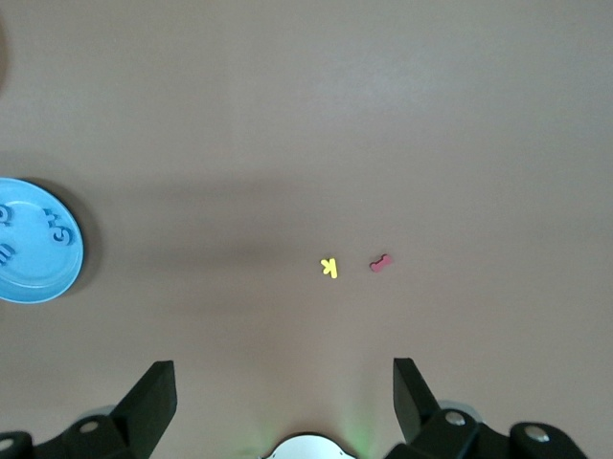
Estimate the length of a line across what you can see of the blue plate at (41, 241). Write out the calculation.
Real span ≈ 17.8 cm
Edge pixels: (41, 189), (41, 301)
Span in the image = 301 − 189 = 112 px
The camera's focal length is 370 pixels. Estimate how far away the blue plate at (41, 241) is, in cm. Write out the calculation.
Distance = focal length × real span / span in the image = 370 × 17.8 / 112 = 58.8 cm
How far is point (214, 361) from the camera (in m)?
0.64
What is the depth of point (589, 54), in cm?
51.1
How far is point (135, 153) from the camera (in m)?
0.54
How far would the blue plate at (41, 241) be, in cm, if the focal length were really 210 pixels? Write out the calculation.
Distance = focal length × real span / span in the image = 210 × 17.8 / 112 = 33.4 cm
